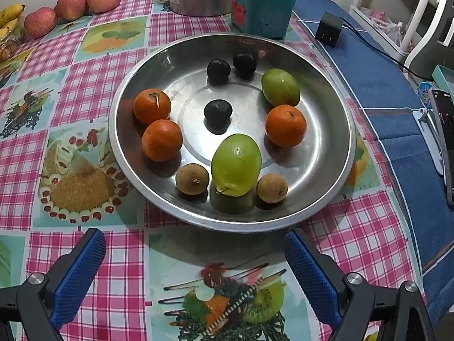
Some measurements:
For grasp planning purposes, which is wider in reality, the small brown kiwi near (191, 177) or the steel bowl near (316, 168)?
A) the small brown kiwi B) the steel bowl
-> B
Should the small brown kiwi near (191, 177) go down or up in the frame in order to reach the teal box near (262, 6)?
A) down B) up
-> B
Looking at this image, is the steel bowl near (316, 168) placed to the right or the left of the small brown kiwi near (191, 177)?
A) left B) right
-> B
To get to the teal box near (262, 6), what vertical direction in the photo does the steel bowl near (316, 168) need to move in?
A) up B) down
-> A
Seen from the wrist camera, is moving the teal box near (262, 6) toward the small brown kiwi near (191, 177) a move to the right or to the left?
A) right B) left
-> B
